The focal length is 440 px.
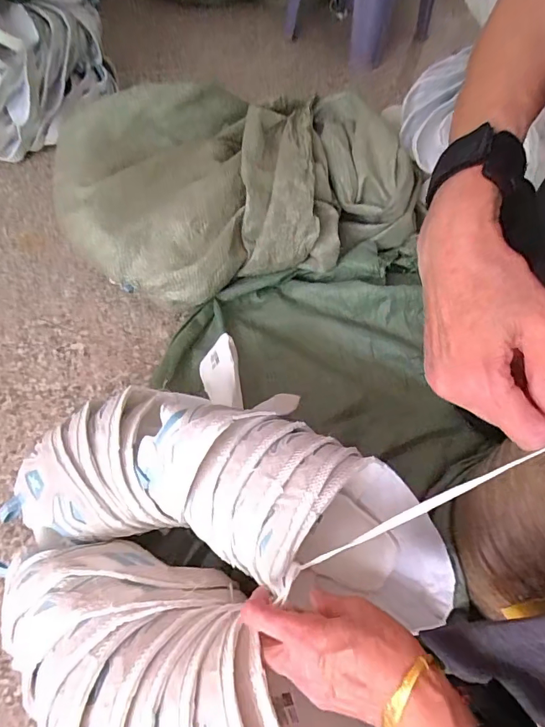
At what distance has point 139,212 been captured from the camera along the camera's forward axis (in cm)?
67.9

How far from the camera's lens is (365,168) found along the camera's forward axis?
82.6 centimetres

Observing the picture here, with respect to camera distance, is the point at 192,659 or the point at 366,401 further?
the point at 366,401

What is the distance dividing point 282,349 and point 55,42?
2.380ft

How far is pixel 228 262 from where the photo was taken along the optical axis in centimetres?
70.0

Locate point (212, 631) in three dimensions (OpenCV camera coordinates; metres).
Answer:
(-0.052, 0.231, 0.379)

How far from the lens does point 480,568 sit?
0.472 m

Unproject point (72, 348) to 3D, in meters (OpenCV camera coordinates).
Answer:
(-0.326, -0.025, 0.713)

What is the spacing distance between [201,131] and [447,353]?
86.2 cm

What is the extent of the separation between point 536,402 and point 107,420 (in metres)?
0.412

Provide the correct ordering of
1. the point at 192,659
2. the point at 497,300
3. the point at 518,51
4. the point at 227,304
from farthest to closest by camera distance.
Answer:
the point at 227,304 > the point at 192,659 > the point at 518,51 > the point at 497,300

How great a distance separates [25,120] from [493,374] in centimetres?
103.3

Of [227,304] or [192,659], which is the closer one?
[192,659]

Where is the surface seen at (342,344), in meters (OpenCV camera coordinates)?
(0.118, -0.032, 0.737)

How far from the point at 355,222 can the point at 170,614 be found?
2.334ft

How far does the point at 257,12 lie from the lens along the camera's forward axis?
2.170 meters

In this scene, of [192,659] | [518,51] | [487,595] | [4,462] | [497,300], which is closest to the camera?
[497,300]

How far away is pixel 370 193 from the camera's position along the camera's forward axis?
0.814 metres

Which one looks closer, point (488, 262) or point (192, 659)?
point (488, 262)

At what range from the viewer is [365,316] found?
2.533ft

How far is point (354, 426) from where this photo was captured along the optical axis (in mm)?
652

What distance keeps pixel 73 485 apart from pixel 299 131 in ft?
2.272

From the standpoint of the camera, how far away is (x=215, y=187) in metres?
0.723
